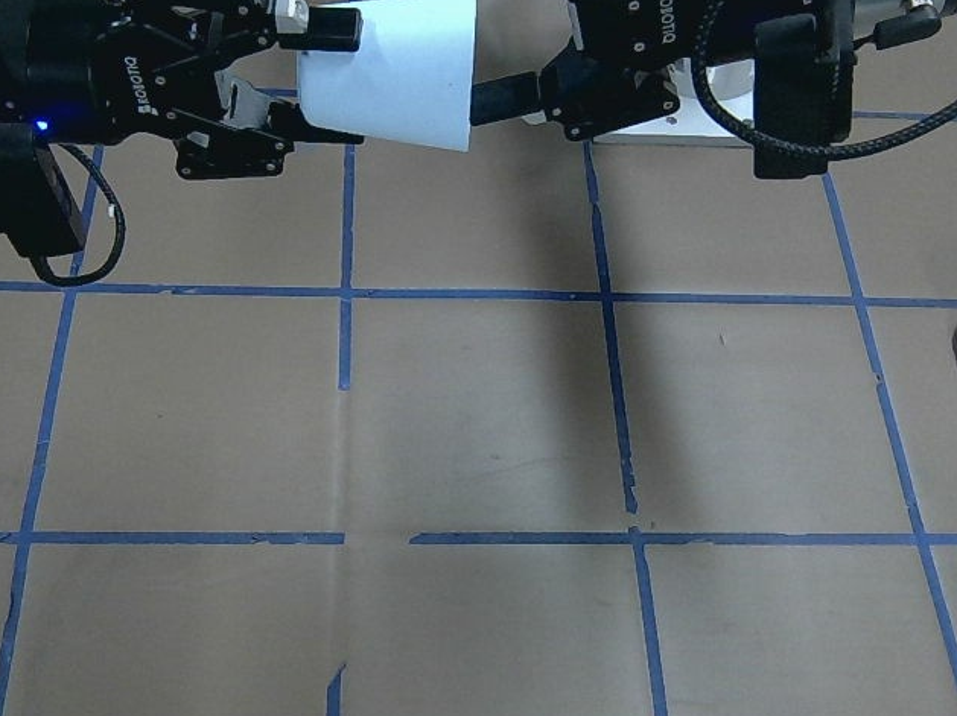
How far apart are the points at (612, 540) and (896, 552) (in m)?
0.234
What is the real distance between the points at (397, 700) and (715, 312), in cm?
45.7
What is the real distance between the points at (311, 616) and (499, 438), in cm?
21.8
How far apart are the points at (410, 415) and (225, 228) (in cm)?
26.2
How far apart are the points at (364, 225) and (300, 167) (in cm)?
9.5
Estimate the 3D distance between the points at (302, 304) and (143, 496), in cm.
22.3
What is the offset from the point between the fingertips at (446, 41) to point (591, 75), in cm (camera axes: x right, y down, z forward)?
6.9, 1.6, 0.0
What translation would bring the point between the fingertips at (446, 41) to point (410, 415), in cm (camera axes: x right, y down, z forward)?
-2.4, 19.1, 40.4
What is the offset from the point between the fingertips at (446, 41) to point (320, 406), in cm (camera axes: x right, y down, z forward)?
-10.0, 18.3, 40.2
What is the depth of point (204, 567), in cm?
83.3
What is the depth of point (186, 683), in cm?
79.2
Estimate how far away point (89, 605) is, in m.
0.817
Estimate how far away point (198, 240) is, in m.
0.990
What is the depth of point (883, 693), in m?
0.810
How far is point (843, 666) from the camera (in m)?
0.820
